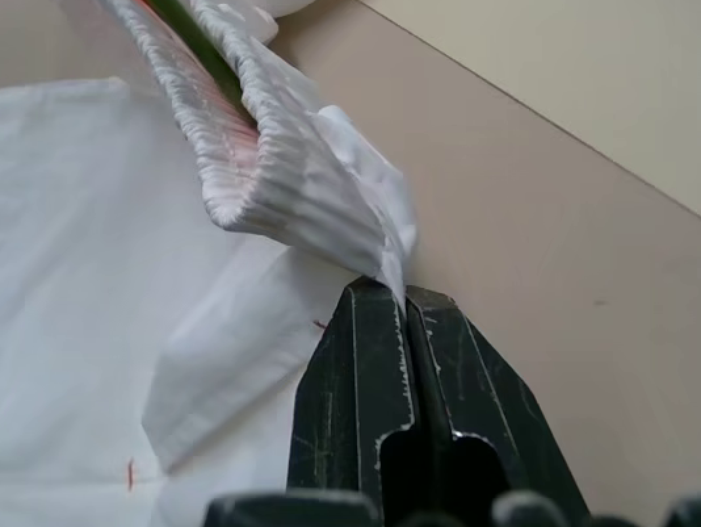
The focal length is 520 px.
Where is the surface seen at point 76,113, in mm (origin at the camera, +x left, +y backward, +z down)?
(157, -296, -86)

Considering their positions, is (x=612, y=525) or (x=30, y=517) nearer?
(x=612, y=525)

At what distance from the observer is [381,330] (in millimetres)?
70

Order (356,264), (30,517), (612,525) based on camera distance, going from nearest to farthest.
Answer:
(612,525) → (356,264) → (30,517)

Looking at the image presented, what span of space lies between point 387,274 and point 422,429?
2.7cm

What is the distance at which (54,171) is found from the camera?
0.929 feet

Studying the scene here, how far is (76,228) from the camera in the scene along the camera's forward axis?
264 millimetres

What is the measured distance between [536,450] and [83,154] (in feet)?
0.96

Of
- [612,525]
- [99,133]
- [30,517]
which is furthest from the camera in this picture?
[99,133]

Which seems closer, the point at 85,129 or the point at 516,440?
the point at 516,440

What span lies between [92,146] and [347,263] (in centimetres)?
25.6

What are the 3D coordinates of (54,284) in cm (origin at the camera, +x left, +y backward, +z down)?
(14.3, -25.1, 1.0)

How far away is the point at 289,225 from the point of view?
7.8cm

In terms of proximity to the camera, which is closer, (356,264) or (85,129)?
(356,264)

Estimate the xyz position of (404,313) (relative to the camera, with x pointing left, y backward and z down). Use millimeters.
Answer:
(-8, -77, 7)

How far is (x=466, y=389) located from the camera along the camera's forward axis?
0.206 feet

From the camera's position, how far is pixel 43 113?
0.30 m

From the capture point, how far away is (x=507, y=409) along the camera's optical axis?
0.06 meters

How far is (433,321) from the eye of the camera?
2.85 inches

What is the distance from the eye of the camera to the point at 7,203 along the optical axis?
0.905 ft

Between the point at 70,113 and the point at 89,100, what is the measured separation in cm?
1.3

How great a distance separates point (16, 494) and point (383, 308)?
0.20m

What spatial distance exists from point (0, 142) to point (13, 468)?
186 mm
